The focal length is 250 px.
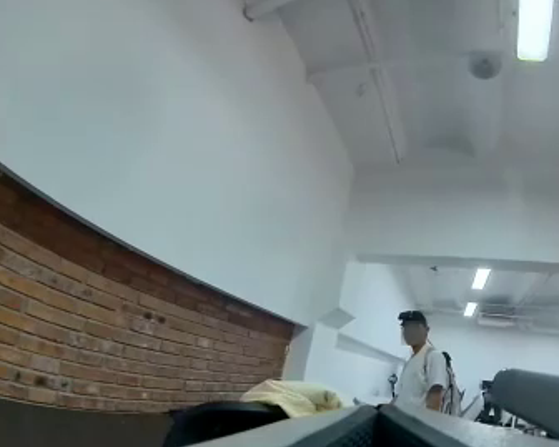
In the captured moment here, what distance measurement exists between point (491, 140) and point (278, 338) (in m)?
2.51

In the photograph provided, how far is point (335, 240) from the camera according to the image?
222.5 centimetres

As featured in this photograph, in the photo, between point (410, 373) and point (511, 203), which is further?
point (511, 203)

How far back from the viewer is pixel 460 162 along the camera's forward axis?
1.93m

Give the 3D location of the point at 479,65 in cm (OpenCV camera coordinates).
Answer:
(102.3, -100.9, 109.0)

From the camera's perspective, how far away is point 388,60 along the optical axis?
152.2 centimetres

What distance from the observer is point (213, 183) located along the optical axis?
1313 mm

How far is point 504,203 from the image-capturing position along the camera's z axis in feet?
4.95

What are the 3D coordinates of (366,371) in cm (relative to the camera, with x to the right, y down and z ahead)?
(115.5, 214.1, 306.4)

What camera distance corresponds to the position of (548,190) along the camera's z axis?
1.32m

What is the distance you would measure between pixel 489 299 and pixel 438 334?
4.694 feet

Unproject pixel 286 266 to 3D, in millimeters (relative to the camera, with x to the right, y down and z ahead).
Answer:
(43, 286, 1711)

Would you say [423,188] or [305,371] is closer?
[305,371]

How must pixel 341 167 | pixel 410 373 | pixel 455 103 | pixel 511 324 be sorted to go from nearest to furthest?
pixel 410 373 < pixel 455 103 < pixel 341 167 < pixel 511 324

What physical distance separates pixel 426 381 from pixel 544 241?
1.42m

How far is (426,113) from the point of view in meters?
1.91

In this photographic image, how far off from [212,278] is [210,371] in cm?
55.7

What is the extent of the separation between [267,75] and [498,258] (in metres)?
2.01

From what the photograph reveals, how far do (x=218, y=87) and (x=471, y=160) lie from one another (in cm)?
207.0

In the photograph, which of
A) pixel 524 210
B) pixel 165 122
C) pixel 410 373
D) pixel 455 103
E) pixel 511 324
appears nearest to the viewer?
pixel 165 122

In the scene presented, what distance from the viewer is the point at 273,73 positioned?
63.86 inches

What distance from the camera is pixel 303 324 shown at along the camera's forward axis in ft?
5.99

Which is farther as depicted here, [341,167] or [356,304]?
[341,167]
